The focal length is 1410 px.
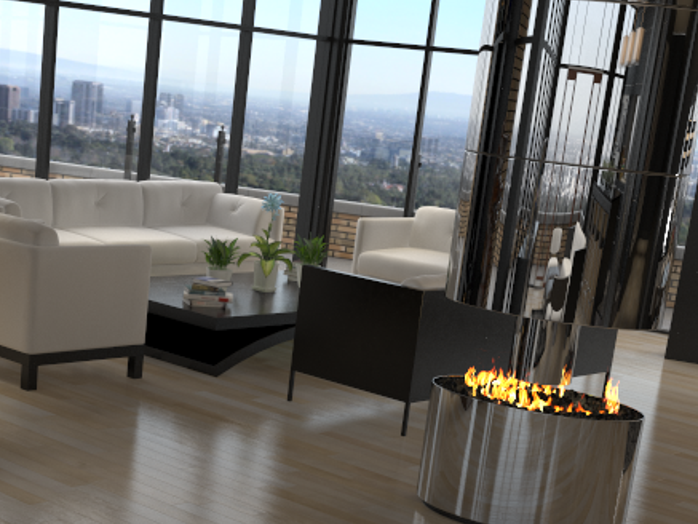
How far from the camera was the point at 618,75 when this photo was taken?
544 cm

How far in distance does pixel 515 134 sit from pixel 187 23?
593 cm

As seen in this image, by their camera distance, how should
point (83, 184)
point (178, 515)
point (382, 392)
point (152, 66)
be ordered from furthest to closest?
point (152, 66) → point (83, 184) → point (382, 392) → point (178, 515)

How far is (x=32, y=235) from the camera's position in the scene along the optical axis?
722 centimetres

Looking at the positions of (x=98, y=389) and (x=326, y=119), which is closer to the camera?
(x=98, y=389)

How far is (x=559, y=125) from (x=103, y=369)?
3.44 meters

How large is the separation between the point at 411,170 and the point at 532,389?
21.9 feet

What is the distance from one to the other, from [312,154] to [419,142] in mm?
922

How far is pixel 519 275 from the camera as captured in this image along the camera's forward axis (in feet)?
18.4

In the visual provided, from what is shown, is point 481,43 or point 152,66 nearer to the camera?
point 481,43

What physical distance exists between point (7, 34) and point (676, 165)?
18.6 ft

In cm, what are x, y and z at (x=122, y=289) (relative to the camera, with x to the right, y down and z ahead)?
(-122, 15, 762)

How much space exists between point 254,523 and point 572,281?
1537mm

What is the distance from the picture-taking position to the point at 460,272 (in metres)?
5.81

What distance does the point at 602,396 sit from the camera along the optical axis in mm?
5741

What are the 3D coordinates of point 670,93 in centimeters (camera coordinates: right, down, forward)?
(117, -60, 546)

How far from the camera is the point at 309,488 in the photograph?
6053 millimetres

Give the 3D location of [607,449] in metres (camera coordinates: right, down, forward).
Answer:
(1.02, 0.74, 5.63)

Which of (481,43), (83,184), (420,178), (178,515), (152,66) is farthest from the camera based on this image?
(420,178)

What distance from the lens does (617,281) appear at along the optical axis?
5532 mm

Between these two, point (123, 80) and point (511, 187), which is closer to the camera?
point (511, 187)

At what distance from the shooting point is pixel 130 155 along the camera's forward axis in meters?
10.8

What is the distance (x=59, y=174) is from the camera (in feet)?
33.9
